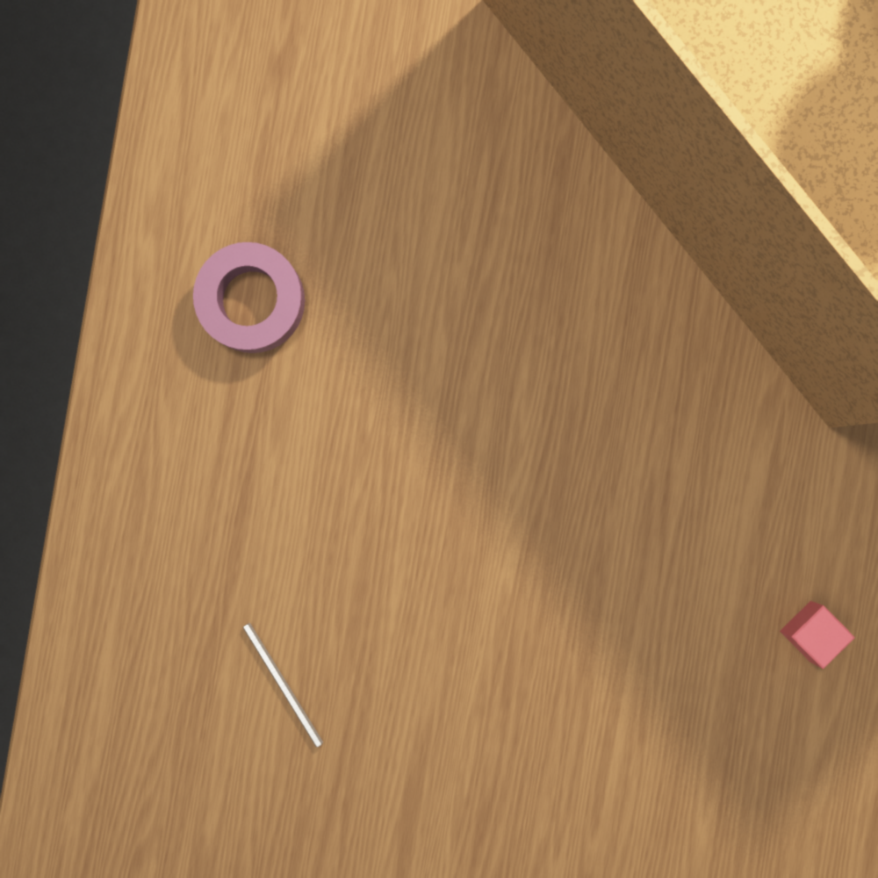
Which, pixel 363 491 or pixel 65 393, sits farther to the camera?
pixel 65 393

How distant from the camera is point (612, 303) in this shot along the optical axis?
0.645m

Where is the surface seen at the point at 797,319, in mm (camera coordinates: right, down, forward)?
(171, -57, 568)

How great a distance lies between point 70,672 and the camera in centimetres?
64.0

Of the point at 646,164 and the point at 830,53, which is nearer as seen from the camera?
the point at 646,164

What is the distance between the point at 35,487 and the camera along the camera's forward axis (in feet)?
4.603

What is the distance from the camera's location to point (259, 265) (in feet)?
2.056

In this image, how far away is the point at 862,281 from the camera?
47.5 centimetres

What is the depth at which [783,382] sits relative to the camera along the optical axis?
644 mm

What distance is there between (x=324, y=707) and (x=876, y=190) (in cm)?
40.8

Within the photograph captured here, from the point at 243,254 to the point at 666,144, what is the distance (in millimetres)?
225

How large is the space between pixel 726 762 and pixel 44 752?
0.367 meters

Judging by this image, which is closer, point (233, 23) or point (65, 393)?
point (233, 23)

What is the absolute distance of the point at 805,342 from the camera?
1.909 ft

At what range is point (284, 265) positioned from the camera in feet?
2.056

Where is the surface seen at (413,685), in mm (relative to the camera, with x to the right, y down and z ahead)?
(-14, 133, 640)

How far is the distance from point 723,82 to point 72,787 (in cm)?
51.8
